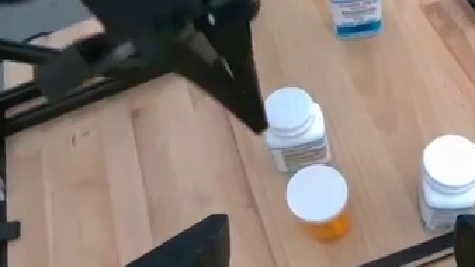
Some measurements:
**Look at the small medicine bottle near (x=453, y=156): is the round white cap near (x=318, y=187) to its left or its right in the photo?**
Left

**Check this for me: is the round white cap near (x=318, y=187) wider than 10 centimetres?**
Nope

